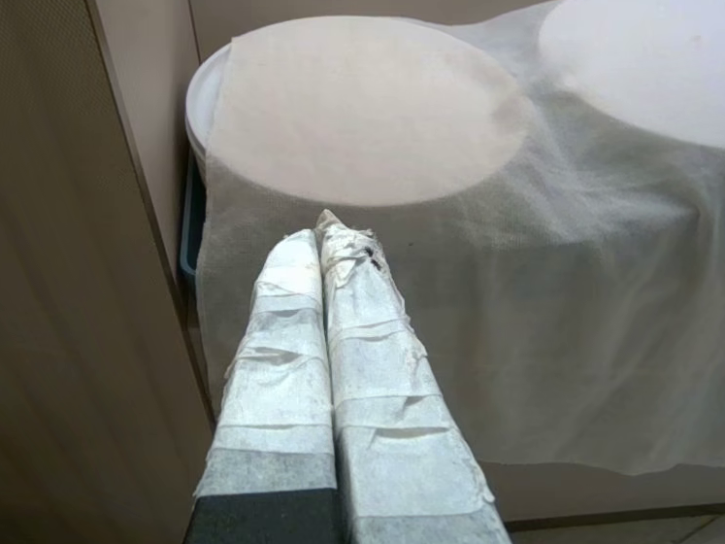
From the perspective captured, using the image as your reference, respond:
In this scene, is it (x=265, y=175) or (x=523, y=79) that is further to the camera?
(x=523, y=79)

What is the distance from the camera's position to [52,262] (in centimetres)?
32.9

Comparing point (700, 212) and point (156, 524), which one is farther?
point (156, 524)

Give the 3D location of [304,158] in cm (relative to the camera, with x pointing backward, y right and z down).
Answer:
(-39.9, -3.8, -7.2)

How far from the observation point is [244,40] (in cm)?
49.8

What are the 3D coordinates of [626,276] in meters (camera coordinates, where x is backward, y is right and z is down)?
(-0.433, 0.168, 0.003)

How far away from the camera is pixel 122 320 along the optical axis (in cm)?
37.0

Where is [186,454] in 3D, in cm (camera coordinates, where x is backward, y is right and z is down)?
(-49.2, -14.3, 14.8)

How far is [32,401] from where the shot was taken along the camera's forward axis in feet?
1.362

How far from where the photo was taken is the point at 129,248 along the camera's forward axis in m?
0.330

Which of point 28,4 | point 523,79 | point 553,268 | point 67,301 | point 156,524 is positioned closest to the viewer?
point 28,4

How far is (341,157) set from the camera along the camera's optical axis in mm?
403

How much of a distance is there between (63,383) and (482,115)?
344 millimetres

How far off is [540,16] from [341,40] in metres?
0.173

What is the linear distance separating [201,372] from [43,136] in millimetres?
206

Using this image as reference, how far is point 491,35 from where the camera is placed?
21.51 inches

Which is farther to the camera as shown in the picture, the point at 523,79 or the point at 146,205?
the point at 523,79

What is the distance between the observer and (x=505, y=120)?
44.6cm

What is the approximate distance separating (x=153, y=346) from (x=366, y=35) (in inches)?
11.74

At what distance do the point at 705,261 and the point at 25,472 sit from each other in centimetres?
53.0

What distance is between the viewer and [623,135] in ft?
1.442

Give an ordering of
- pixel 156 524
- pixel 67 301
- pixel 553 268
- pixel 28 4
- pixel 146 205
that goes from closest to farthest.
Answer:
pixel 28 4
pixel 146 205
pixel 67 301
pixel 553 268
pixel 156 524

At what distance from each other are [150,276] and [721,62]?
1.384 feet
